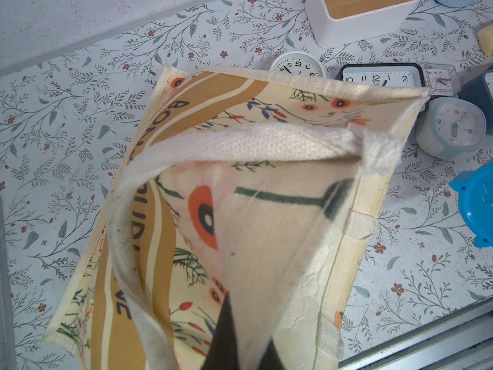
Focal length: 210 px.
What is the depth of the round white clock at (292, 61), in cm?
37.3
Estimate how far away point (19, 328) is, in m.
0.349
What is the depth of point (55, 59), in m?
0.454
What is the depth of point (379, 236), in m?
0.352
